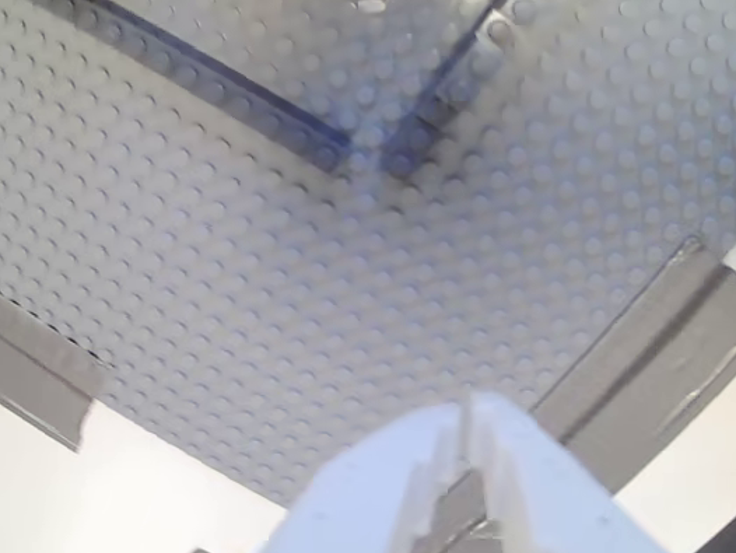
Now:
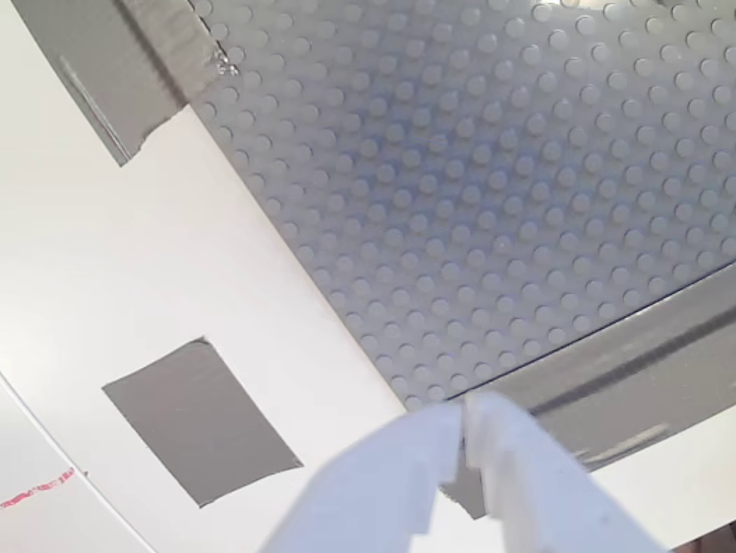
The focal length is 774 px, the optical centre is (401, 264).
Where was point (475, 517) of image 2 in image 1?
out of view
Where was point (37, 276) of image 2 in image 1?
[66, 539]
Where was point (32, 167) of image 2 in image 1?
[21, 468]
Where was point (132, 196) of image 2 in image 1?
[97, 470]
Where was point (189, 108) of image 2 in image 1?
[96, 400]
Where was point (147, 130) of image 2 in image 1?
[80, 424]
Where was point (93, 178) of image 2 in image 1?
[64, 466]
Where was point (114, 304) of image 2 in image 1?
[128, 543]
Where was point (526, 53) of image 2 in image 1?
[304, 274]
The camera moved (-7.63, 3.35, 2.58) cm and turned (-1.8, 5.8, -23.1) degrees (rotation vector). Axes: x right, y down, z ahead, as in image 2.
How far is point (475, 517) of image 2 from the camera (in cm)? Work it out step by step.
Same point in image 1: out of view, so can't triangulate
Estimated depth ≈ 25.0 cm
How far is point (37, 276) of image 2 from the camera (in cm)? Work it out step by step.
Same point in image 1: (66, 539)
Lens distortion: too large to triangulate
Estimated depth ≈ 23.3 cm
